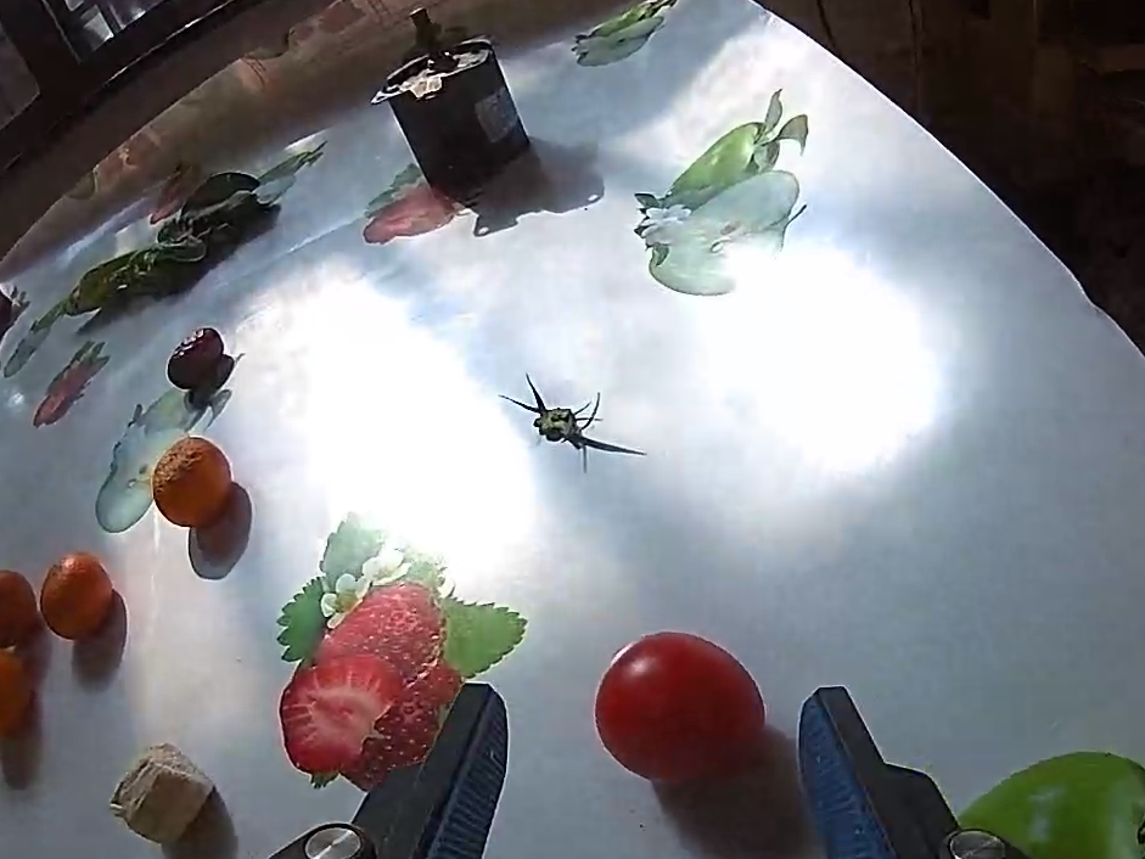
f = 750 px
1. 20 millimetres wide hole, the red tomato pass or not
No
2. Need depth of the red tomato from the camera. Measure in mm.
About 130 millimetres
